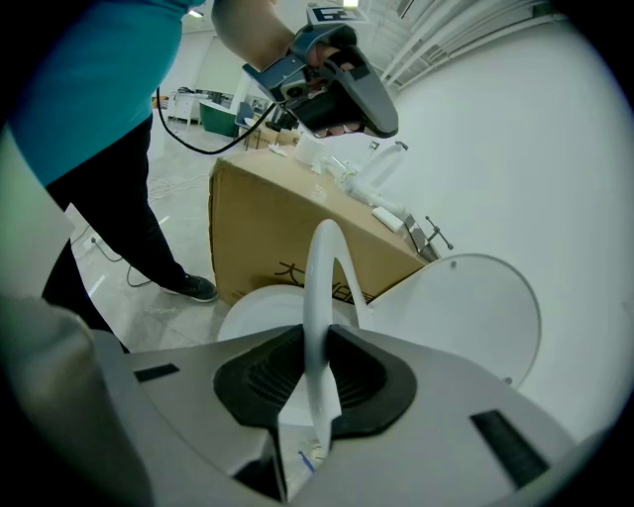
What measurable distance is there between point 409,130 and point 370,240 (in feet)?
6.13

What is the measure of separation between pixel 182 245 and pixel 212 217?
672mm

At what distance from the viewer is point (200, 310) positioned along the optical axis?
1.875ft

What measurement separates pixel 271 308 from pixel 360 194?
51.5cm

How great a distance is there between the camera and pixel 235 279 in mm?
506

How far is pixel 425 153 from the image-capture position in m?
0.89

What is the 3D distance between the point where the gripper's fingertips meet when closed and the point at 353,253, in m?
0.28

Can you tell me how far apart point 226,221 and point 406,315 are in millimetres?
538

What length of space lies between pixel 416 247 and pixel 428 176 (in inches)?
27.75

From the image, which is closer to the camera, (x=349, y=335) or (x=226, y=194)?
(x=349, y=335)

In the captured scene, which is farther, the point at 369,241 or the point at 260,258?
the point at 260,258

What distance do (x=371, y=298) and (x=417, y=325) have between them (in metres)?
0.20

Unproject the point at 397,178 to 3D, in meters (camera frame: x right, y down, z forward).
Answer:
(0.708, -0.655, 1.179)

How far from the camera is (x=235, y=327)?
30.1 centimetres

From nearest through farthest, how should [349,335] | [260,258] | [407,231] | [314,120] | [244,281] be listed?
1. [349,335]
2. [314,120]
3. [260,258]
4. [244,281]
5. [407,231]

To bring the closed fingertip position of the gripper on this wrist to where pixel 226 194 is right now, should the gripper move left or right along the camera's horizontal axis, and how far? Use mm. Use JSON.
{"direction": "left", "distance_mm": 210}

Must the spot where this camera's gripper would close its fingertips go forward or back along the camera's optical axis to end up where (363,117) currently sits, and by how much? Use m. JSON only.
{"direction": "forward", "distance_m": 0.024}

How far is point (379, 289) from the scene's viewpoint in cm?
45.6

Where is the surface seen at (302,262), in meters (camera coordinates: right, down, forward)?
(-0.047, 0.033, 0.414)

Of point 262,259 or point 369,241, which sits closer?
point 369,241

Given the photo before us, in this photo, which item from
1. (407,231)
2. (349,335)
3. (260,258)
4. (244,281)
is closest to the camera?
(349,335)

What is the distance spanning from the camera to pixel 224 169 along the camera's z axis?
0.862ft

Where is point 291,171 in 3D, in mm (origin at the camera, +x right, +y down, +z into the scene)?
(-78, -225, 389)

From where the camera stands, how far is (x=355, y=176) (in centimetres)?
54.8

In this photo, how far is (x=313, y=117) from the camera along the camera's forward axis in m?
0.15

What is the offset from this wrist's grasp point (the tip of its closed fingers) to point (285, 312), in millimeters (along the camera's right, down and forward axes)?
(-98, 139, 332)

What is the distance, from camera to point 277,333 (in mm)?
91
